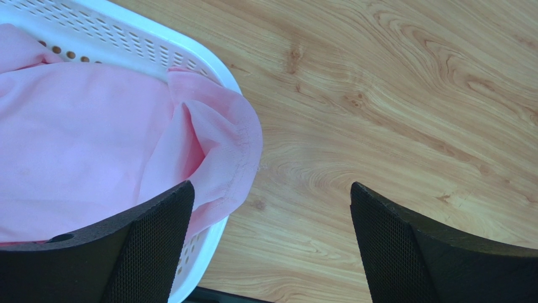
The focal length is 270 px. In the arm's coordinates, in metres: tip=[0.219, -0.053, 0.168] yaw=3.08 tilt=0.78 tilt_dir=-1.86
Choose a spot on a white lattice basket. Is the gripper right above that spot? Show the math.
White lattice basket: at (208, 63)
Going straight down, the gripper lands at: (256, 171)
Gap right in the picture ≈ -0.033 m
Gap up in the picture ≈ 0.079 m
Picture right, in the arm's axes = (cos(yaw), sin(yaw)) = (cos(3.08), sin(3.08)) = (-0.998, 0.062)
Picture up, in the arm's axes = (-sin(yaw), cos(yaw)) = (-0.062, -0.998)
Move = gap right × picture right + gap up × picture up = -0.033 × (-0.998, 0.062) + 0.079 × (-0.062, -0.998) = (0.028, -0.081) m
Target = tip + move = (0.219, -0.053) + (0.028, -0.081) = (0.247, -0.134) m
Distance to move = √(0.028² + (-0.081)²) = 0.086 m
Lined up (within 0.02 m)? 0.086 ≥ 0.02, so no
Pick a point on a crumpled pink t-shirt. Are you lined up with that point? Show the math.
Crumpled pink t-shirt: at (95, 145)
Going straight down, the gripper lands at: (256, 171)
Gap right in the picture ≈ -0.135 m
Gap up in the picture ≈ 0.013 m
Picture right, in the arm's axes = (cos(yaw), sin(yaw)) = (cos(3.08), sin(3.08)) = (-0.998, 0.062)
Picture up, in the arm's axes = (-sin(yaw), cos(yaw)) = (-0.062, -0.998)
Move = gap right × picture right + gap up × picture up = -0.135 × (-0.998, 0.062) + 0.013 × (-0.062, -0.998) = (0.134, -0.021) m
Target = tip + move = (0.219, -0.053) + (0.134, -0.021) = (0.353, -0.074) m
Distance to move = √(0.134² + (-0.021)²) = 0.136 m
Lined up (within 0.02 m)? 0.136 ≥ 0.02, so no
